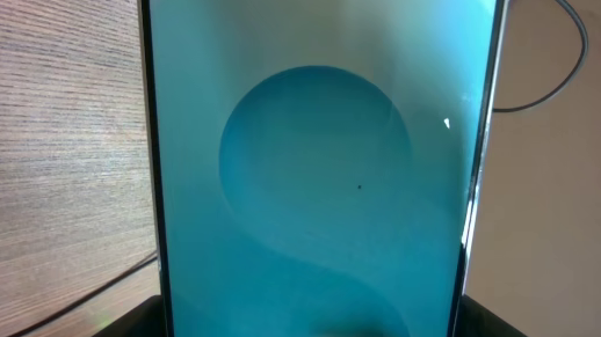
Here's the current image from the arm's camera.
Prompt: Estimate how far from the lens the surface at (584, 22) is.
Options: 247.7 cm | 31.5 cm | 124.5 cm | 62.6 cm
Response: 62.6 cm

Prompt: How far away does the surface at (535, 217) sit from the point where this was shot?
Options: 69.6 cm | 43.0 cm
Response: 69.6 cm

Prompt: Please estimate how far the surface at (349, 70) lies from the surface at (201, 129).
Options: 2.2 cm | 3.3 cm
Response: 3.3 cm

Prompt: Which is closest to the camera between the surface at (26, 209) and the surface at (238, 59)?
Options: the surface at (238, 59) | the surface at (26, 209)
Response: the surface at (238, 59)

Prompt: Estimate how far the surface at (26, 209) lies from the surface at (535, 217) in the physical scene.
Options: 116.9 cm | 77.5 cm
Response: 77.5 cm

Prompt: If I'm looking through this camera, how far away is the surface at (349, 70)?
Options: 4.1 cm | 27.0 cm | 7.6 cm | 14.3 cm
Response: 7.6 cm

Prompt: What's the distance to the surface at (201, 129) from the camera position?
Options: 7.9 cm | 14.8 cm | 4.2 cm
Response: 7.9 cm

Prompt: dist the surface at (584, 22) to the surface at (238, 59)?
Options: 77.2 cm | 52.0 cm
Response: 77.2 cm

